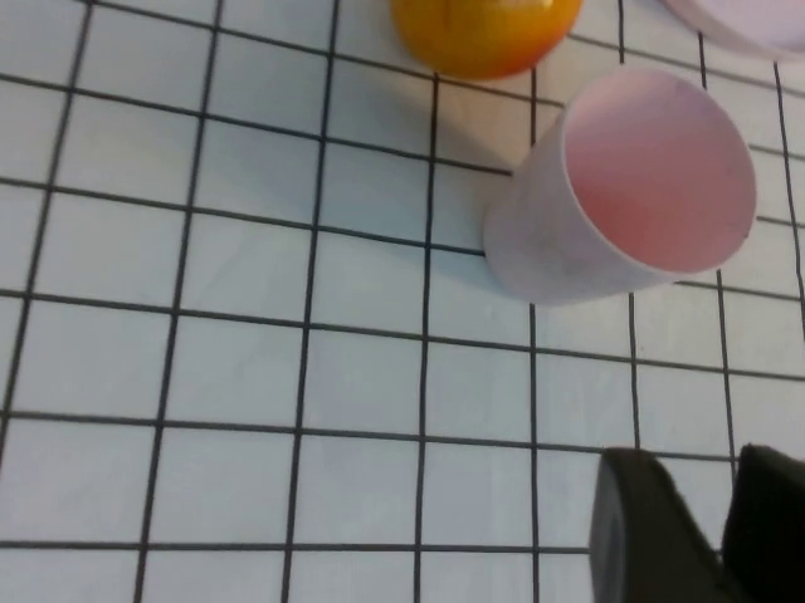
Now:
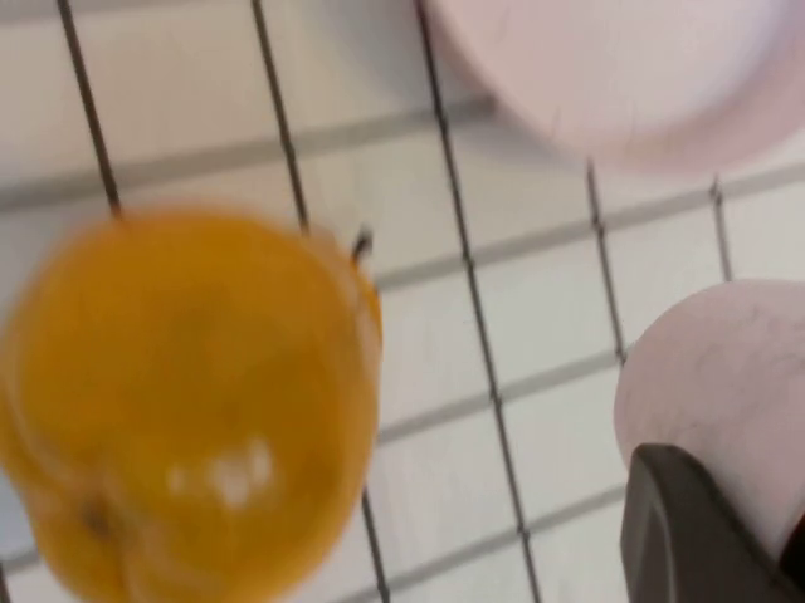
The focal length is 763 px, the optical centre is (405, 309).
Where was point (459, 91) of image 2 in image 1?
out of view
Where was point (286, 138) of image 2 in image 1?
out of view
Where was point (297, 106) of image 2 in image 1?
out of view
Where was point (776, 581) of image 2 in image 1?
on the gripper
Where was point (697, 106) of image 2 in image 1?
[788, 31]
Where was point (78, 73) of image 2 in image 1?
out of view
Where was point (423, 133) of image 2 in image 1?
out of view
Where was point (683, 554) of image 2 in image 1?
on the gripper
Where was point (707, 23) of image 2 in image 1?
out of view
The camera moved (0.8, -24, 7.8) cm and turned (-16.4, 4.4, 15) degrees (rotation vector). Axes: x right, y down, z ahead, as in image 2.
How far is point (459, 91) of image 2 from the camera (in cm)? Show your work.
Match in image 1: out of view, so can't triangulate
Estimated depth ≈ 27.4 cm
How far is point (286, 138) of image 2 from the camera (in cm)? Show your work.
Match in image 1: out of view, so can't triangulate
Estimated depth ≈ 25.2 cm
